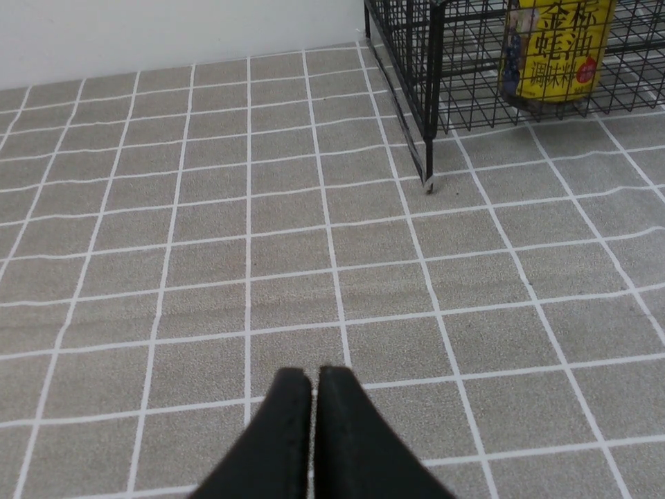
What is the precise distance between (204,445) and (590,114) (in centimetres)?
33.9

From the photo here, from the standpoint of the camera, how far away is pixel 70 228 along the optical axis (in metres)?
0.386

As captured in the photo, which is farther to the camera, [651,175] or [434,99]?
[651,175]

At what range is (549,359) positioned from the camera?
0.946 feet

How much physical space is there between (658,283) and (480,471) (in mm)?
142

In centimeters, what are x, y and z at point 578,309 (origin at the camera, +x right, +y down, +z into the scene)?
(11.9, 2.9, 30.9)

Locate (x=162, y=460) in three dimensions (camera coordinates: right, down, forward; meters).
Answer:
(-0.072, 0.089, 0.260)

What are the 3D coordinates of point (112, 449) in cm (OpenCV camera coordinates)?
(-9.5, 8.7, 26.6)

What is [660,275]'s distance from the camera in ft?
1.054

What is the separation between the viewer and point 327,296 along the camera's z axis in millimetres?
326

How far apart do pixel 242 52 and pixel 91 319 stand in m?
0.319

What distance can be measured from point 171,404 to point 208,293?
0.071m

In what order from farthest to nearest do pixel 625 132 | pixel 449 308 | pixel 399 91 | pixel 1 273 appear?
pixel 399 91 > pixel 625 132 > pixel 1 273 > pixel 449 308

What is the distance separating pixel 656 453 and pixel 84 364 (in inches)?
10.01

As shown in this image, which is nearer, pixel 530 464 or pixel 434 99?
pixel 530 464

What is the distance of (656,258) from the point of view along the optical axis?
331mm

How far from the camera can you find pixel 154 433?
0.887 feet

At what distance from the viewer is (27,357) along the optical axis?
307 millimetres

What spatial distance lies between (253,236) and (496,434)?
178 mm

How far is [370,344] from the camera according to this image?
30.1 centimetres

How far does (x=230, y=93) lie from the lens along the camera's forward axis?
0.507m

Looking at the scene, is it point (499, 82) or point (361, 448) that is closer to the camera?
point (361, 448)

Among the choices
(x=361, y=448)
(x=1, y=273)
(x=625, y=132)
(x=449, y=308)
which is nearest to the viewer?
(x=361, y=448)
